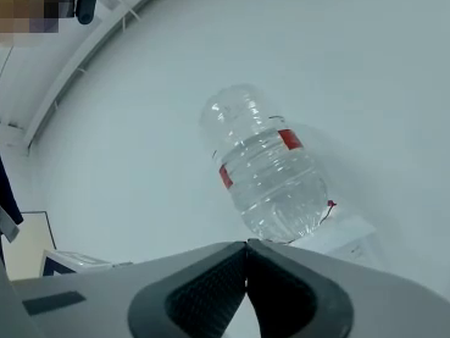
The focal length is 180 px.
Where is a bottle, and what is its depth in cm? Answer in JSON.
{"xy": [275, 184], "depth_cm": 41.9}
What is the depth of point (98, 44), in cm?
126.9
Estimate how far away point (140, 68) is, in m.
1.094
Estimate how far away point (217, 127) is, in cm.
50.3
